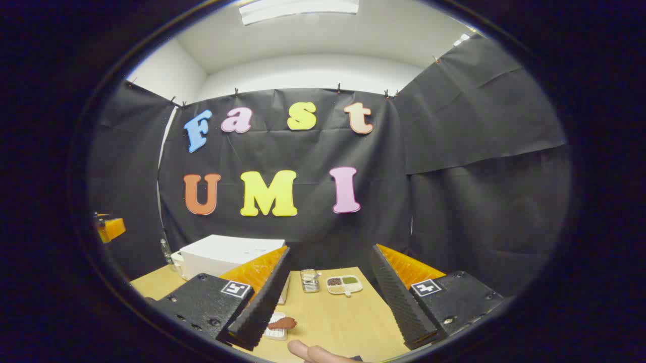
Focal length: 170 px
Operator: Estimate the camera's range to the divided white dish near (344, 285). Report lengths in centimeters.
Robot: The divided white dish near (344, 285) sits 64.5cm from the camera.
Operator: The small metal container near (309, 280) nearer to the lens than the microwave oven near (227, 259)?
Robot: No.
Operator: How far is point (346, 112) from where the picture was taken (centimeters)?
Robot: Point (346, 112) sits 105.0cm from the camera.
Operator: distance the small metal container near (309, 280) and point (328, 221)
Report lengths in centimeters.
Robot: Between the small metal container near (309, 280) and point (328, 221), the distance is 41.8cm.
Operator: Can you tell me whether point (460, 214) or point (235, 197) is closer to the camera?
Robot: Of point (460, 214) and point (235, 197), the one in front from the camera's view is point (460, 214).
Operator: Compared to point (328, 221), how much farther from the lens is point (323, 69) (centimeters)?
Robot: The depth of point (323, 69) exceeds that of point (328, 221) by 21.1cm.
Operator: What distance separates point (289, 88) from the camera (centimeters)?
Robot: Point (289, 88) lies at roughly 101.6cm from the camera.
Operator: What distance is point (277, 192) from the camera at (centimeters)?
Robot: The depth at point (277, 192) is 93.2cm.
